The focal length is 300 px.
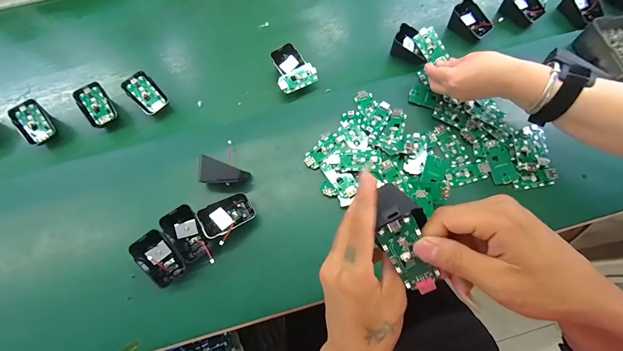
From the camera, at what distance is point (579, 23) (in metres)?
0.519

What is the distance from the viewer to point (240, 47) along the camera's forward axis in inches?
22.00

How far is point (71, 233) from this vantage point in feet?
1.387

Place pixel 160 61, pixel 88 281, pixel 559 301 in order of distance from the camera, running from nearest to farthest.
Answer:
1. pixel 559 301
2. pixel 88 281
3. pixel 160 61

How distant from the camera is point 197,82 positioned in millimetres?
518

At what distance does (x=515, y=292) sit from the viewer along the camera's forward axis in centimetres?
19.5

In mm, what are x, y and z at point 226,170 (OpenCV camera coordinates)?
(-118, -7, 414)

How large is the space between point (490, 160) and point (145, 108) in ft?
1.743

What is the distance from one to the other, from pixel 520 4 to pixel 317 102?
40.9 centimetres

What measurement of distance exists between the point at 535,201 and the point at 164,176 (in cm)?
57.4

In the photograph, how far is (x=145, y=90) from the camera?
483 mm

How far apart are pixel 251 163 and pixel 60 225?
289mm

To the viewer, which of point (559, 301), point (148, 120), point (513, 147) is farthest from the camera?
point (148, 120)

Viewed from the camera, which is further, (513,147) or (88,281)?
(513,147)

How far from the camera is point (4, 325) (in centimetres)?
36.8

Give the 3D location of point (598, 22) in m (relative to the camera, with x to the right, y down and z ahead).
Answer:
(0.455, -0.242, 0.474)

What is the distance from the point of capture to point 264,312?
1.282 ft

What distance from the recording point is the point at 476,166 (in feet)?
1.433

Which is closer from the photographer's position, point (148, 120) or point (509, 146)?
point (509, 146)

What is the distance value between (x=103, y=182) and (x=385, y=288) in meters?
0.447

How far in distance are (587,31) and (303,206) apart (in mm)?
542

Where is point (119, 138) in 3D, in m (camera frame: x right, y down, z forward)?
(-0.314, -0.061, 0.490)

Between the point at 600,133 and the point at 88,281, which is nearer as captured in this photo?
the point at 600,133
